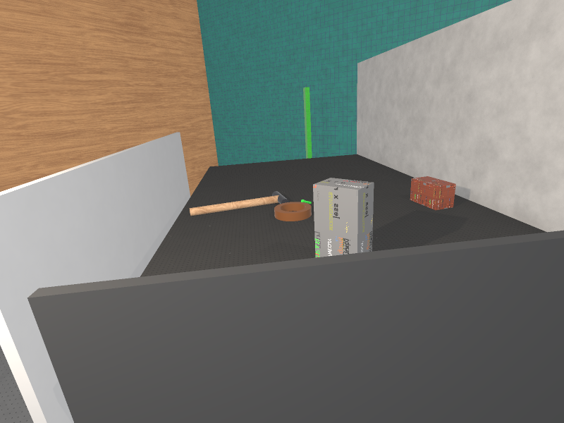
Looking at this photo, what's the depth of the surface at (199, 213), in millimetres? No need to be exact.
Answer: 989 millimetres
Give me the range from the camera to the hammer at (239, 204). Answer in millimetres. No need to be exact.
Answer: 1016 millimetres
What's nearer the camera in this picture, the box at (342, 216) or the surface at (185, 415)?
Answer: the surface at (185, 415)
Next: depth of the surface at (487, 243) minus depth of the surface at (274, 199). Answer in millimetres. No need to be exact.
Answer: -651 millimetres
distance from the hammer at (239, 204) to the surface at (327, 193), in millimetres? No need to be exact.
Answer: 488 millimetres
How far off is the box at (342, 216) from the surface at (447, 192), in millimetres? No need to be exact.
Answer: 475 millimetres
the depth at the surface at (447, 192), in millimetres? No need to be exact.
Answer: 886 millimetres
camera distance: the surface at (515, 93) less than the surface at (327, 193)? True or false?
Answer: false
